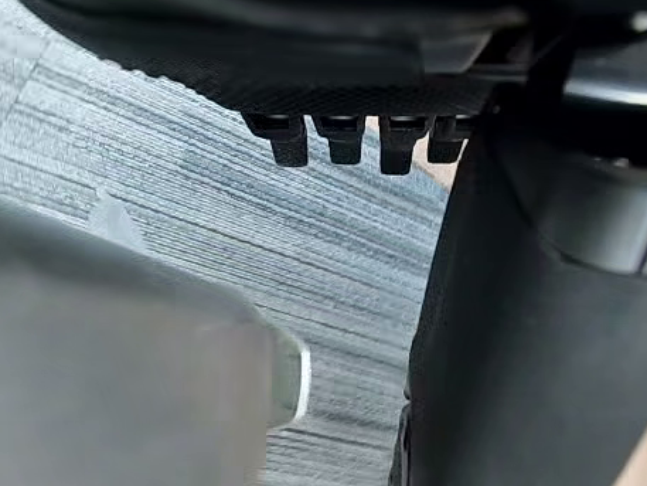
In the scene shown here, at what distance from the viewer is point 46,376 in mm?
137

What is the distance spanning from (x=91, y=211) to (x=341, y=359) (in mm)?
305

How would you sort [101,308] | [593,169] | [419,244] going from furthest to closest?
[419,244]
[101,308]
[593,169]

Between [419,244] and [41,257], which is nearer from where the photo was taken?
[41,257]

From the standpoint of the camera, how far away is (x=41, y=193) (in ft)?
1.45

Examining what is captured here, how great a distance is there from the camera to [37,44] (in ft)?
1.50

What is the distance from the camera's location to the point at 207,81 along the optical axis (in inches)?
2.49

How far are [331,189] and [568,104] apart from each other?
48.9 cm

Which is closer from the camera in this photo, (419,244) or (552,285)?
(552,285)

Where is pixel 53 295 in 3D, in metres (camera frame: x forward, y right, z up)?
(0.137, -0.079, -0.015)

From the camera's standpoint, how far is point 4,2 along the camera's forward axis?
0.45 metres

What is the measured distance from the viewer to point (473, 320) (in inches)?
2.01

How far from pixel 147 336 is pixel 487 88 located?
14.3cm

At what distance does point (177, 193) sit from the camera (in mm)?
477

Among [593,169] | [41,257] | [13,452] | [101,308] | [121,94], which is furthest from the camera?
[121,94]

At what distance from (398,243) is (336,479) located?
0.29 meters

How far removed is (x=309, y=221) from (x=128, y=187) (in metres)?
0.19

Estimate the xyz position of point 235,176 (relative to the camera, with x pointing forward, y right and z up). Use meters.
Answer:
(0.499, -0.098, 0.076)

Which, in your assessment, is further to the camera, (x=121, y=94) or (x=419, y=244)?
(x=419, y=244)

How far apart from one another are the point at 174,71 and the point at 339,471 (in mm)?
509

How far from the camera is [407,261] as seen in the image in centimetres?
55.0

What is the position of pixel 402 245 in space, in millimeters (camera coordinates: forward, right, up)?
(551, 105, -3)

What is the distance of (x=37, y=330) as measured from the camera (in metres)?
0.14
